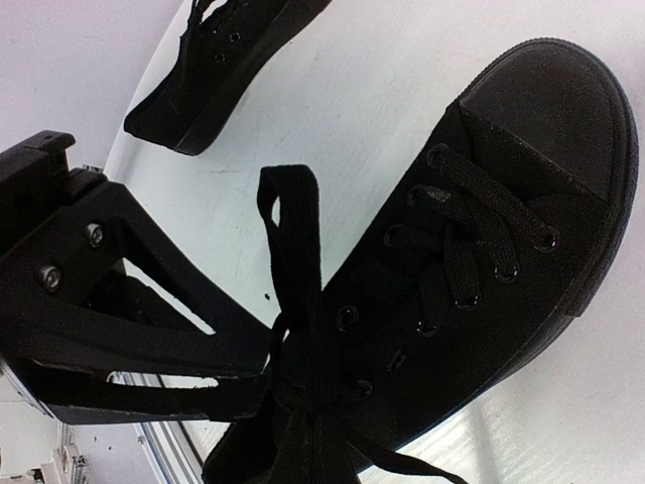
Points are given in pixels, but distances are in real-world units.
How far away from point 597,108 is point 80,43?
606 millimetres

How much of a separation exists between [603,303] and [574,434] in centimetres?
5.8

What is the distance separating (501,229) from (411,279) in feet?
0.110

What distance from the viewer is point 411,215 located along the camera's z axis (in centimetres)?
12.1

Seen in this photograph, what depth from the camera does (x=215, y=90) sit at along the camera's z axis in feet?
0.817

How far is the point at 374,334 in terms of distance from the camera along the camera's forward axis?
11.3cm

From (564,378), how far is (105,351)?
0.538 feet

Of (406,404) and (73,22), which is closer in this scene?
(406,404)

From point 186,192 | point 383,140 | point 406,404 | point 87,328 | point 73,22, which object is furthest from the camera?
point 73,22

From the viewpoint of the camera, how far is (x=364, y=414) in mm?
116

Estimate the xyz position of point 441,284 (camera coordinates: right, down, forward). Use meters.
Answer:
(0.041, 0.014, 0.106)

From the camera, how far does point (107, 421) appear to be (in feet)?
0.305

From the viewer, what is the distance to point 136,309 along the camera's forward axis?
4.85 inches

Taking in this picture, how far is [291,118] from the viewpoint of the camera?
23.1 cm

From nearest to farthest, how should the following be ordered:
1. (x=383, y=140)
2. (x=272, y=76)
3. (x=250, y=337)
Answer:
1. (x=250, y=337)
2. (x=383, y=140)
3. (x=272, y=76)

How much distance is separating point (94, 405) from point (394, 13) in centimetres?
25.2

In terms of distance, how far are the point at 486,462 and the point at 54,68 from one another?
2.185 feet

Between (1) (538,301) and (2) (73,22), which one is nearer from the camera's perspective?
(1) (538,301)

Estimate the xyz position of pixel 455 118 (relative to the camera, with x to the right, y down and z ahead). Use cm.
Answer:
(5.1, -4.5, 11.4)

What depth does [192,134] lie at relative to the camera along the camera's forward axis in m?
0.274

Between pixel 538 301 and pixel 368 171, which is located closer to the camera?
pixel 538 301

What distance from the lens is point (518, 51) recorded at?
9.9cm

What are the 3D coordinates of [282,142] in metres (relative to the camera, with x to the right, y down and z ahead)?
(-0.022, -0.069, 0.234)
